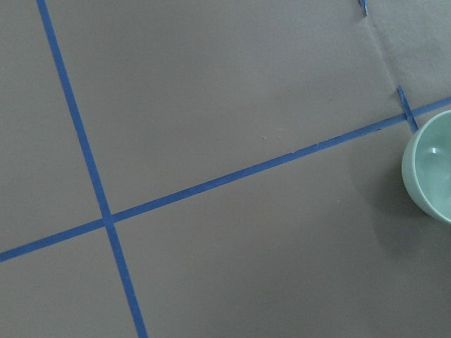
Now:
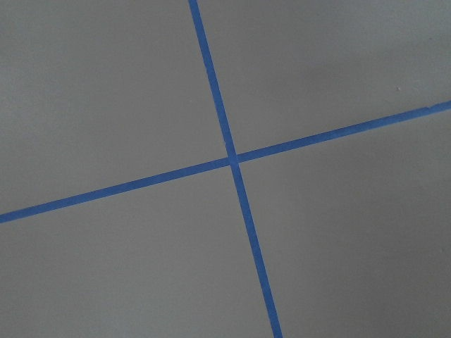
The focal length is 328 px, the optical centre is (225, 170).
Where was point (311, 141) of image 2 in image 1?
[185, 194]
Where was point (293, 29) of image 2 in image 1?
[161, 89]
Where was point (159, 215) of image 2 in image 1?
[32, 285]
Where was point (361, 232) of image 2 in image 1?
[241, 279]
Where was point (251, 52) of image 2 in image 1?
[121, 113]
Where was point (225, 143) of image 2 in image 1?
[98, 204]
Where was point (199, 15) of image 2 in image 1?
[68, 81]
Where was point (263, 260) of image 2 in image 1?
[145, 321]
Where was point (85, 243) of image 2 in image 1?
out of view
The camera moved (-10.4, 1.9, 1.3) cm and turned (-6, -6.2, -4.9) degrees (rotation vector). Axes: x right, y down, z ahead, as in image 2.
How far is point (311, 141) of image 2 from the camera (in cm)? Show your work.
Match in image 1: (185, 194)
Lens distortion: small
Corrected for the turn = (185, 194) rotated by (6, 6.2, 4.9) degrees = (220, 158)
Parallax in x = 220 - 311 = -91 px
Pixels from centre = 220 - 225 = -5 px
Depth = (focal length × move right - pixels from centre × move ahead) / parallax = (328 × (-10.4) - (-5) × 1.3) / (-91) = (-3411.2 - (-6.5)) / (-91) = -3404.7 / (-91) = 37.4 cm
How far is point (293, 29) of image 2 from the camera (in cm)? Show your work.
Match in image 1: (161, 89)
Lens distortion: small
Corrected for the turn = (161, 89) rotated by (6, 6.2, 4.9) degrees = (204, 49)
Parallax in x = 204 - 293 = -89 px
Pixels from centre = 204 - 225 = -21 px
Depth = (focal length × move right - pixels from centre × move ahead) / parallax = (328 × (-10.4) - (-21) × 1.3) / (-89) = (-3411.2 - (-27.3)) / (-89) = -3383.9 / (-89) = 38.0 cm
